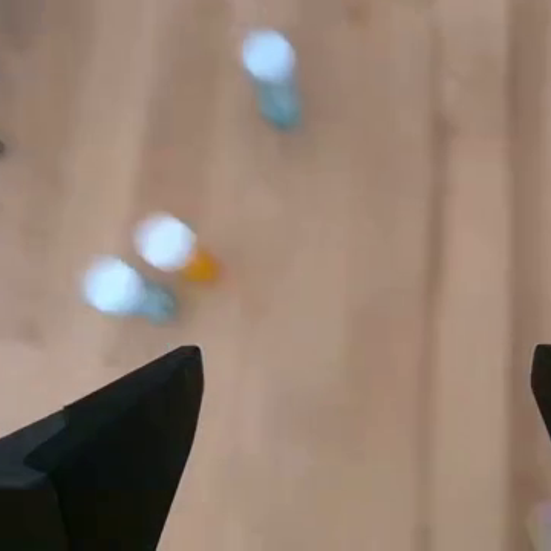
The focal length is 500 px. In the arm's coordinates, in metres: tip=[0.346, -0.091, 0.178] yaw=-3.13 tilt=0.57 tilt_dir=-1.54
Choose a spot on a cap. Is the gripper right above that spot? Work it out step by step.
Cap: at (114, 288)
Spot straight below the gripper: (345, 384)
Gap right in the image ≈ -0.113 m
Gap up in the image ≈ 0.045 m
Image right, in the arm's axes = (cos(yaw), sin(yaw)) = (cos(-3.13), sin(-3.13)) = (-1.000, -0.012)
Image up, in the arm's axes = (-sin(yaw), cos(yaw)) = (0.012, -1.000)
Move = gap right × image right + gap up × image up = -0.113 × (-1.000, -0.012) + 0.045 × (0.012, -1.000) = (0.114, -0.044) m
New position = tip + move = (0.346, -0.091) + (0.114, -0.044) = (0.460, -0.135) m
Length of the move = √(0.114² + (-0.044)²) = 0.122 m
Lined up (within 0.02 m)? 0.122 ≥ 0.02, so no
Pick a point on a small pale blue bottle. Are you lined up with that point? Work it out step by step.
Small pale blue bottle: at (267, 52)
Spot straight below the gripper: (345, 384)
Gap right in the image ≈ -0.040 m
Gap up in the image ≈ 0.169 m
Image right, in the arm's axes = (cos(yaw), sin(yaw)) = (cos(-3.13), sin(-3.13)) = (-1.000, -0.012)
Image up, in the arm's axes = (-sin(yaw), cos(yaw)) = (0.012, -1.000)
Move = gap right × image right + gap up × image up = -0.040 × (-1.000, -0.012) + 0.169 × (0.012, -1.000) = (0.042, -0.169) m
New position = tip + move = (0.346, -0.091) + (0.042, -0.169) = (0.388, -0.260) m
Length of the move = √(0.042² + (-0.169)²) = 0.174 m
Lined up (within 0.02 m)? 0.174 ≥ 0.02, so no
